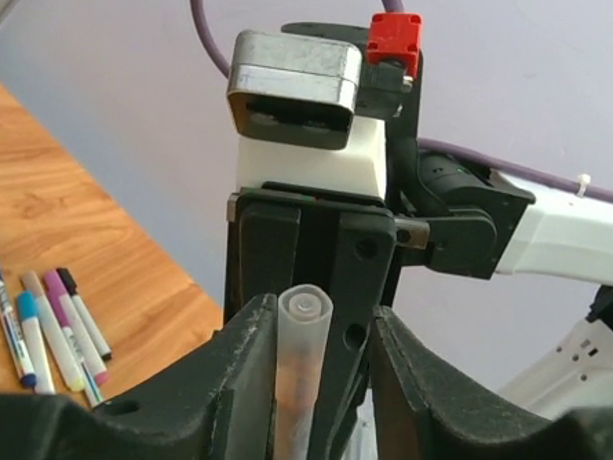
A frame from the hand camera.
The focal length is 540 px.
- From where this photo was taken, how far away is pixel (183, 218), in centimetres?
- 78.8 cm
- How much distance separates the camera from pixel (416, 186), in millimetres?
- 291 mm
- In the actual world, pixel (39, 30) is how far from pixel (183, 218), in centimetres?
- 32.8 cm
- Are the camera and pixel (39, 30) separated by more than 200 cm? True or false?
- false
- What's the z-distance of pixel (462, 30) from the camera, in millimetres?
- 698 mm
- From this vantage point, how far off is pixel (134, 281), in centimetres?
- 61.9 cm
